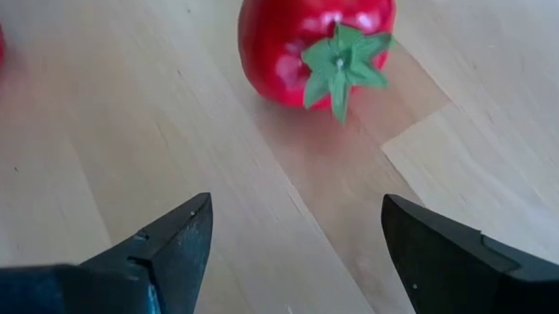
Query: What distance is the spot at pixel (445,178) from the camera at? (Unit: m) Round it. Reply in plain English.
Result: Seen from the camera, the spot at pixel (445,178) lies at a depth of 0.15 m.
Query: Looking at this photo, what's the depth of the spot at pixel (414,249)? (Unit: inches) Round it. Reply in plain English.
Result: Measured from the camera, the spot at pixel (414,249) is 4 in away.
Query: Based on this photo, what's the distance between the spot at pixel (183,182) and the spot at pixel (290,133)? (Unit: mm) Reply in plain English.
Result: Measured in 3D, the distance from the spot at pixel (183,182) to the spot at pixel (290,133) is 61 mm.
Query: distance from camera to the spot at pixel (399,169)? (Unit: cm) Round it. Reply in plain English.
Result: The camera is separated from the spot at pixel (399,169) by 15 cm.
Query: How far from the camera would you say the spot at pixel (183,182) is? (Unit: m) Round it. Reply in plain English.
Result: Looking through the camera, the spot at pixel (183,182) is about 0.16 m away.
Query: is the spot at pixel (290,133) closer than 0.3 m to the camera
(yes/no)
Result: Yes.
